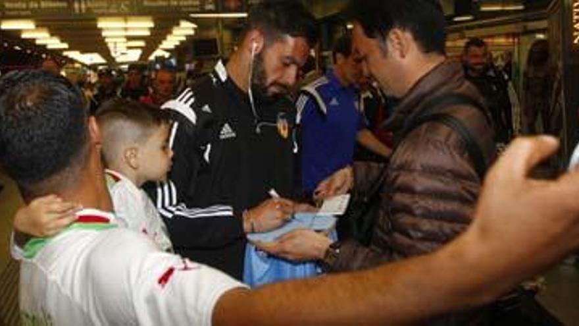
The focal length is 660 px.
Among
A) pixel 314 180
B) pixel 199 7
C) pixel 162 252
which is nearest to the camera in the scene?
pixel 162 252

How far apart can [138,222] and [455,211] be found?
1.13 metres

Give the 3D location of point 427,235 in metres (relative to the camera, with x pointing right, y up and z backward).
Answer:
(0.36, -0.19, -1.72)

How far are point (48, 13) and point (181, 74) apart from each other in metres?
3.05

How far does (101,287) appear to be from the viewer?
111cm

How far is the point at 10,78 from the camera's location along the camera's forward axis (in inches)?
53.5

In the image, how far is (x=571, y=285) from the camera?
512 centimetres

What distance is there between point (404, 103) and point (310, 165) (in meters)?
2.62

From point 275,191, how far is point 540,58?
733 cm

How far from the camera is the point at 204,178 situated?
8.52ft

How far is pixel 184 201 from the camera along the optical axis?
2562mm

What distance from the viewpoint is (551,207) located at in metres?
0.57

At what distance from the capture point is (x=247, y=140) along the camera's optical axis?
8.84ft

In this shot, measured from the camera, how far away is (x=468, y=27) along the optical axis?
13.9 m

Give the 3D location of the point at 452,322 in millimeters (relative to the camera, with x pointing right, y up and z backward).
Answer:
(418, -408, -1681)

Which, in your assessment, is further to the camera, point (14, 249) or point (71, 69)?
point (71, 69)

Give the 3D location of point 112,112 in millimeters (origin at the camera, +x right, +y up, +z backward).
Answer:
(-700, 197, -2586)

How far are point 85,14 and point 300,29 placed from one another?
36.6 ft

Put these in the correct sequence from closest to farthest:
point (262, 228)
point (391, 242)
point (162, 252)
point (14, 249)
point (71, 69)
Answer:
point (162, 252), point (14, 249), point (391, 242), point (262, 228), point (71, 69)

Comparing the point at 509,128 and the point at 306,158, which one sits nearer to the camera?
the point at 306,158

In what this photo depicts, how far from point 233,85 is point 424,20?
970 millimetres

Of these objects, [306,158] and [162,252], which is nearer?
[162,252]

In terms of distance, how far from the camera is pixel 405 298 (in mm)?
665
